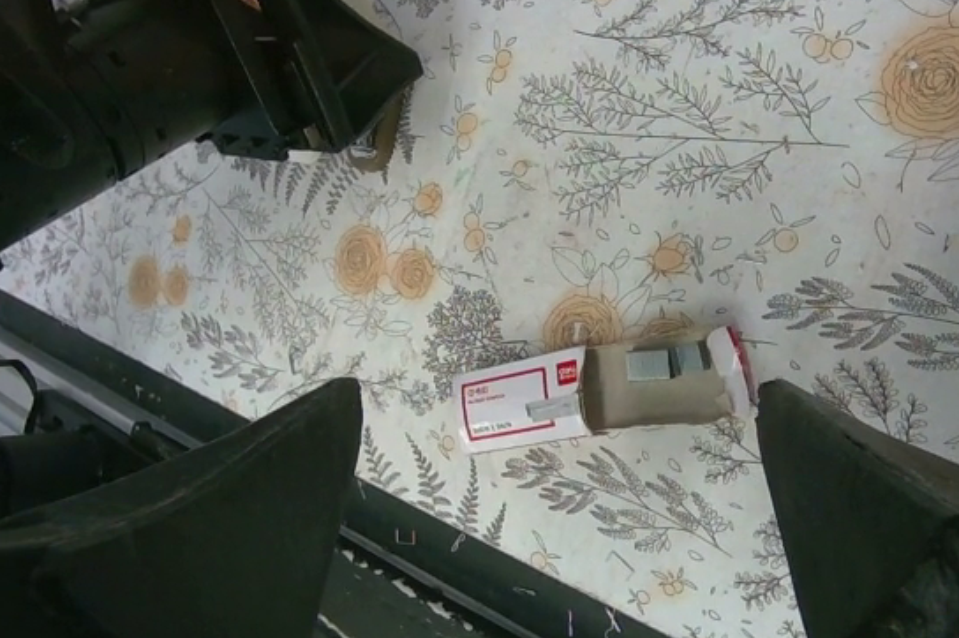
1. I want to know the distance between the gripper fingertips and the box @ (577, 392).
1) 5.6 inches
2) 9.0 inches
1
